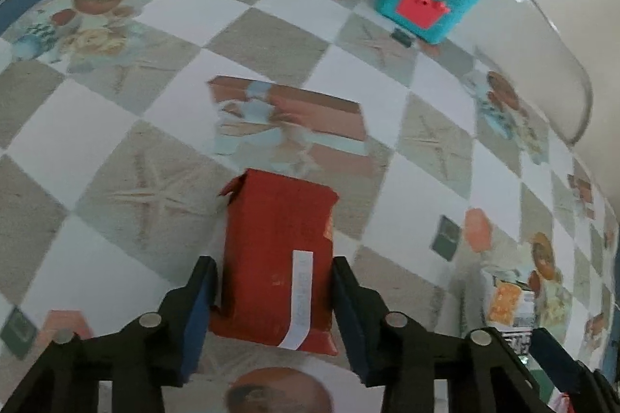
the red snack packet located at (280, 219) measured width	41mm
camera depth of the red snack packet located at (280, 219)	114mm
